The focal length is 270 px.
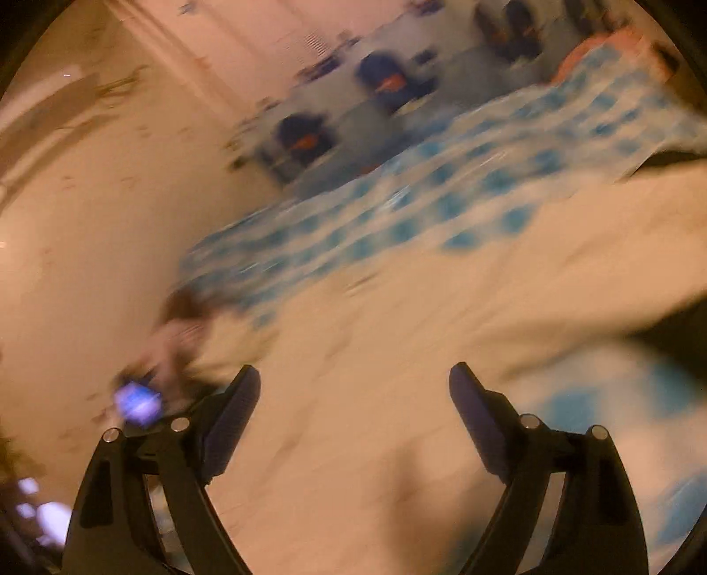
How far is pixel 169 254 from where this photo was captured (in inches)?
40.17

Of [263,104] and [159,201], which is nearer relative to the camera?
[263,104]

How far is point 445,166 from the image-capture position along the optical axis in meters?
0.56

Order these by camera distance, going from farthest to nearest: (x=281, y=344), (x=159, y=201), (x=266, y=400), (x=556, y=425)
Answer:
(x=159, y=201) > (x=281, y=344) > (x=266, y=400) > (x=556, y=425)

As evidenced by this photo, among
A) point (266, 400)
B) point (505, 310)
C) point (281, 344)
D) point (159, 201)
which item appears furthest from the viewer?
point (159, 201)

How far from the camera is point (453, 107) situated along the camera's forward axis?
0.65 m

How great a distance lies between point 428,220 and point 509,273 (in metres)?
0.25

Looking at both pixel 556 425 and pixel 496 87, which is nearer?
pixel 556 425

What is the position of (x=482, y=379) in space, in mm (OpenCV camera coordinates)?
(147, 95, 278)

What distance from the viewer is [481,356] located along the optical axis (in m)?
0.30

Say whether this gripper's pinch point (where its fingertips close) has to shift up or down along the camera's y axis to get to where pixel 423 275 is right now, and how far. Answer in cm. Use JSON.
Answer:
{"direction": "up", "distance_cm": 7.4}

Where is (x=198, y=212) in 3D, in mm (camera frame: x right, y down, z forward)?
(-784, -420, 1162)

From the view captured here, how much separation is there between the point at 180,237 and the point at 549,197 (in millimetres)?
1372

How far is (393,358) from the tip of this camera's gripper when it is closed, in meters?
0.27

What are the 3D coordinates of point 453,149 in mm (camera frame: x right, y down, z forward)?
(241, -357, 562)

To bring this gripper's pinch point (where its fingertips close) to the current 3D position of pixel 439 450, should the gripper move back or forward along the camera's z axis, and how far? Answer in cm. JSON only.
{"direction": "forward", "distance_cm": 11.9}

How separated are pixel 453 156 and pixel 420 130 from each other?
220mm

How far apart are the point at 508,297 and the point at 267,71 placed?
1014mm

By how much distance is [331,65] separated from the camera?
0.65m

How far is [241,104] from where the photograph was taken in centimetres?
76.1

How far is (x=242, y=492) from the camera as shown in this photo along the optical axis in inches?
13.62

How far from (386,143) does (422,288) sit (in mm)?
644

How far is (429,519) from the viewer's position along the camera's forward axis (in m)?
0.19

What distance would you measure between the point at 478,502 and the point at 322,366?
343 millimetres

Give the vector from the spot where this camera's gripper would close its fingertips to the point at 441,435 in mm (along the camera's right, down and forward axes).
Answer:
(95, 117, 132)

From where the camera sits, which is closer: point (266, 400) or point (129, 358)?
point (266, 400)

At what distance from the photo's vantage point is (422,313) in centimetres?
41.8
